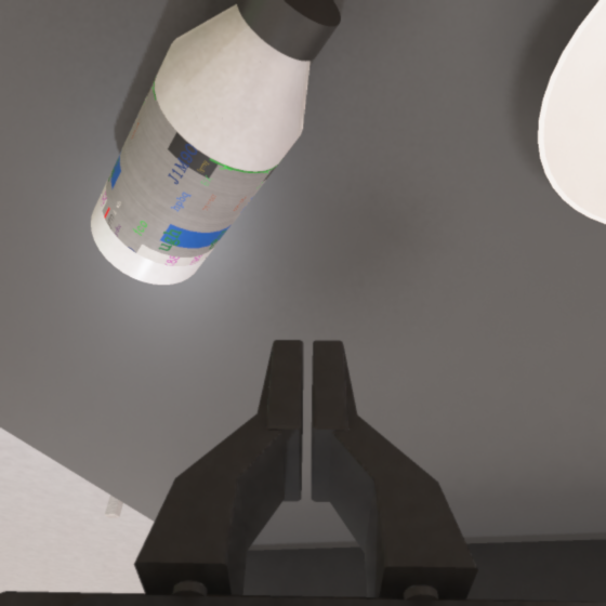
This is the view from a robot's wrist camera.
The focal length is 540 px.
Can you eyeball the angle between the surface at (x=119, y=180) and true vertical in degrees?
29
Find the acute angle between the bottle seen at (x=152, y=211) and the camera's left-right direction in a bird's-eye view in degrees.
57
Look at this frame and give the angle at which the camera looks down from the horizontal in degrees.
39
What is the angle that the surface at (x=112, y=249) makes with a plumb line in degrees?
59
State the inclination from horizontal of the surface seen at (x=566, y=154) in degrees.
48
